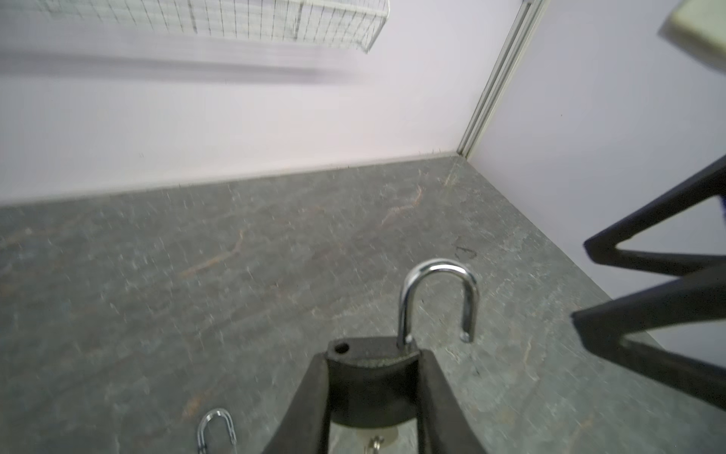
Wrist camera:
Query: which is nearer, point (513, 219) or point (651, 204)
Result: point (651, 204)
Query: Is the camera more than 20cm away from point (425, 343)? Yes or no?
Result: Yes
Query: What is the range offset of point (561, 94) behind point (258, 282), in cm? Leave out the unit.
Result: 17.1
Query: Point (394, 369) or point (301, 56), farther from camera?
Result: point (301, 56)
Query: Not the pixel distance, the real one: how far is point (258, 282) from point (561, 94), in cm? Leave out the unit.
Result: 69.7
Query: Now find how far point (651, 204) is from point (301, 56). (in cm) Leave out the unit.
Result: 50.6
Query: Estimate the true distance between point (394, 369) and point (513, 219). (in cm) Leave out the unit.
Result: 61.3
